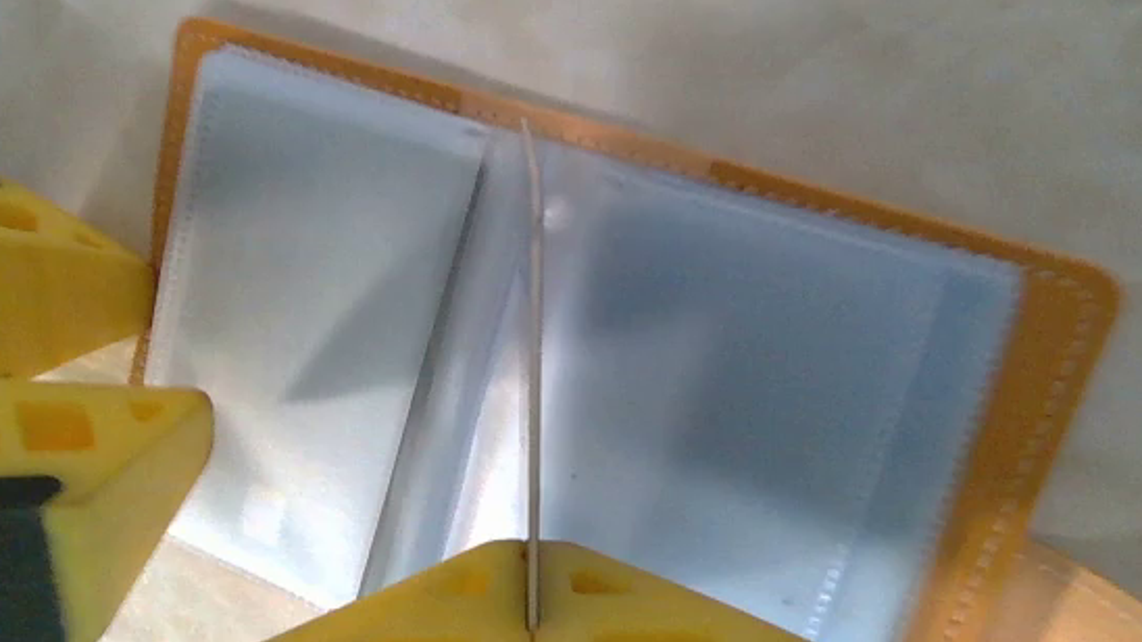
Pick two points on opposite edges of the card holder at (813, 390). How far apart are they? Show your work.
Actual size ≈ 15.5 cm
Edges: (162, 287), (1029, 506)
Size in pixels = √((1029 - 162)² + (506 - 287)²) = 894 px
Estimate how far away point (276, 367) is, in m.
0.150
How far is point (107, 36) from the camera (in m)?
0.167
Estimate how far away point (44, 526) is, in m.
0.103
